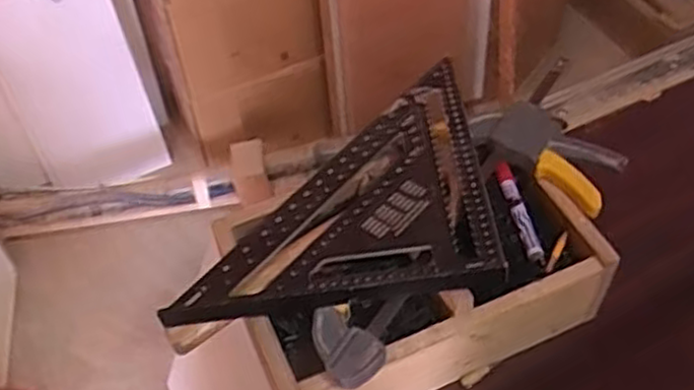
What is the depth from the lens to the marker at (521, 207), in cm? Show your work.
Edges: (500, 162), (539, 262)
Actual span across the view ≈ 10.9 cm
Apparent span = sqrt((539 - 500)^2 + (262 - 162)^2) = 107 px
Focal length ≈ 740 px
Depth = focal length * actual span / apparent span = 740 * 10.9 / 107 = 75.4 cm
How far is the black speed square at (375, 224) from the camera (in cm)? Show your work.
Edges: (166, 327), (454, 71)
Actual span across the view ≈ 38.2 cm
Apparent span = sqrt((454 - 166)^2 + (327 - 71)^2) = 385 px
Depth = focal length * actual span / apparent span = 740 * 38.2 / 385 = 73.4 cm
